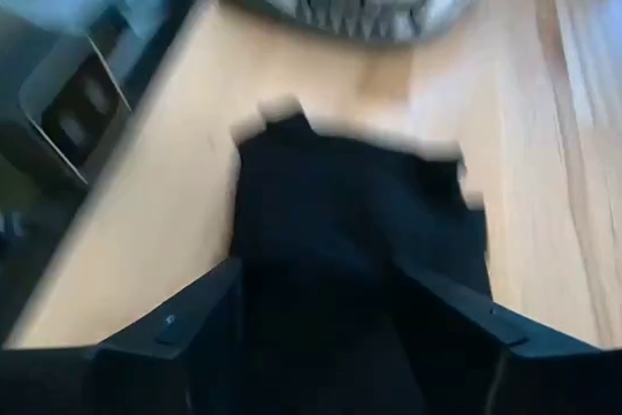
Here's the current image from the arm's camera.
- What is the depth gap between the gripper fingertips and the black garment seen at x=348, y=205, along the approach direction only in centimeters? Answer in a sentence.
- The black garment seen at x=348, y=205 lies ahead of the gripper tips, along the gripper axis, by 2.6 centimeters.
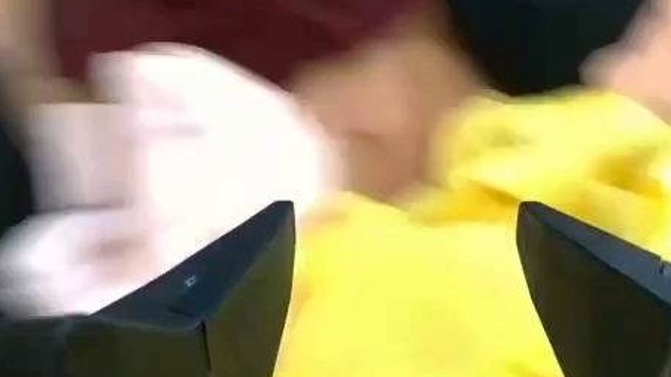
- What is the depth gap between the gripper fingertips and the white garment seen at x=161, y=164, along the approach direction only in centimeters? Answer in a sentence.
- The white garment seen at x=161, y=164 lies ahead of the gripper tips, along the gripper axis, by 7.7 centimeters.
